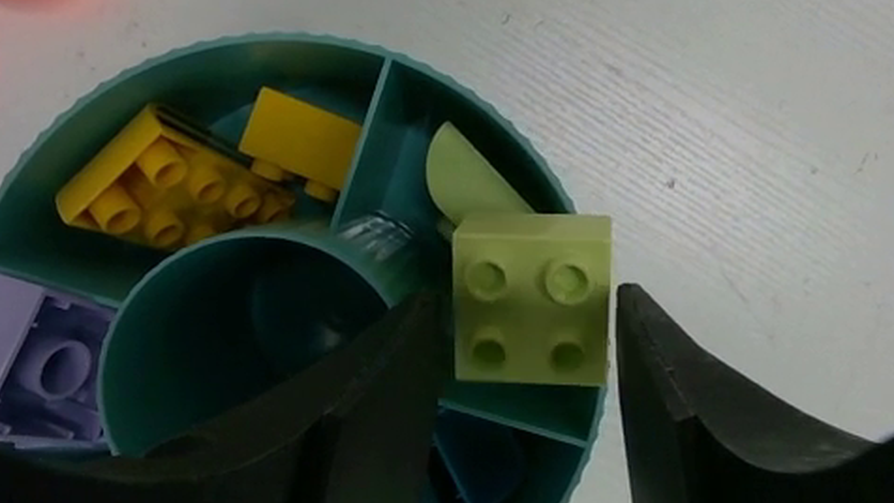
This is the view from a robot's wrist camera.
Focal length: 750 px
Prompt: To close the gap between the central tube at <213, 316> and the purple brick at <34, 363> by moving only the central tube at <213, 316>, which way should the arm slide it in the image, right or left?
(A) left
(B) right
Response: A

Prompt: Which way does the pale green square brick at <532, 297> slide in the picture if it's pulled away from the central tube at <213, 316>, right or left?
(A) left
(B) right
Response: B

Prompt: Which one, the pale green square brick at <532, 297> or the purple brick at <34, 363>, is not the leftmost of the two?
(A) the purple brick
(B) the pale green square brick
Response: B

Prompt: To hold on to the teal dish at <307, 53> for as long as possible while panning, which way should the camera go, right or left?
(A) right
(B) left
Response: B

